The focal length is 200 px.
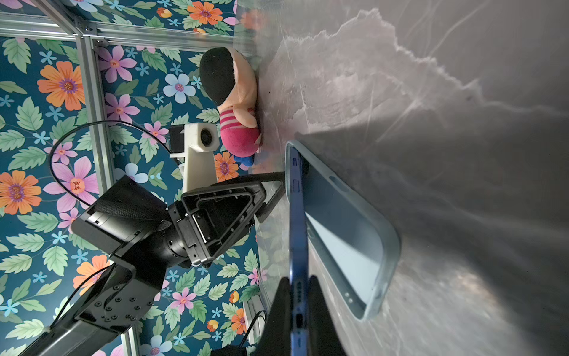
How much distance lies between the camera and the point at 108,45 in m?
0.565

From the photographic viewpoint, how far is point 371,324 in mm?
134

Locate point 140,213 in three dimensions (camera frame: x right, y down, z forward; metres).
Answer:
(-0.177, 0.044, 0.223)

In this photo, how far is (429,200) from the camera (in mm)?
85

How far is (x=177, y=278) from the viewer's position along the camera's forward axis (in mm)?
643

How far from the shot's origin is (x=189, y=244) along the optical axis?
0.191m

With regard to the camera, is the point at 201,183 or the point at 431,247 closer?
the point at 431,247

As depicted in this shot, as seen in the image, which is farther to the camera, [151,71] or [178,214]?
[151,71]

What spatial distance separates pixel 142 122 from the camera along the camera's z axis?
1.976 ft

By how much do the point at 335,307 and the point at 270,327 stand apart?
141 millimetres

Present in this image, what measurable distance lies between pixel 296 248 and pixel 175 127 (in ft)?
0.692

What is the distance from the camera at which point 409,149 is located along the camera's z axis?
0.091 meters

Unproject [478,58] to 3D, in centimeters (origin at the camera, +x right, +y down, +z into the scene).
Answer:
(5.8, -3.4, 6.4)

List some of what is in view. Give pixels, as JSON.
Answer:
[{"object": "phone", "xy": [297, 216]}]

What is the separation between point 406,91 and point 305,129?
0.112m

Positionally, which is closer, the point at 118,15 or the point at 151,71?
the point at 118,15

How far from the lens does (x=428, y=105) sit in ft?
0.264
